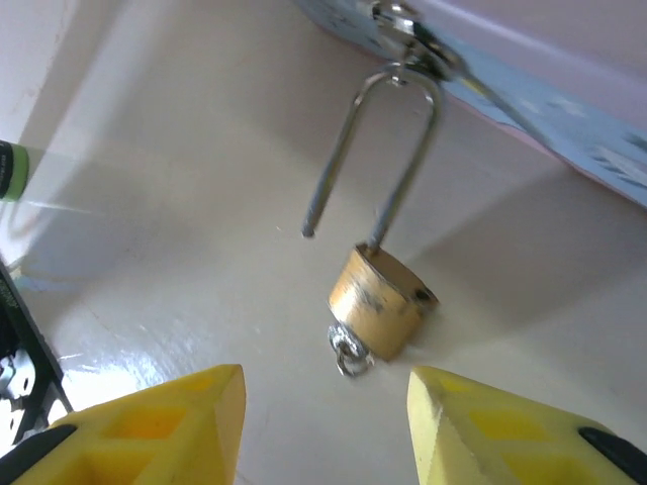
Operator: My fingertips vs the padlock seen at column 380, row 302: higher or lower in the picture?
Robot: In the picture, the fingertips appear lower than the padlock seen at column 380, row 302.
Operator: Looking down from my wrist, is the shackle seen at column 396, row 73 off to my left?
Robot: no
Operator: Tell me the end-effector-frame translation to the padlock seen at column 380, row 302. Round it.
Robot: Should be 2 cm to the right, 0 cm up and 3 cm forward.
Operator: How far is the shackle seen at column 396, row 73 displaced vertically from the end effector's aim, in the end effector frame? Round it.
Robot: Jog 7 cm up.
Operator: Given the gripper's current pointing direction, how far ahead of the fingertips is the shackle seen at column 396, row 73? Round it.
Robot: That'd be 3 cm.
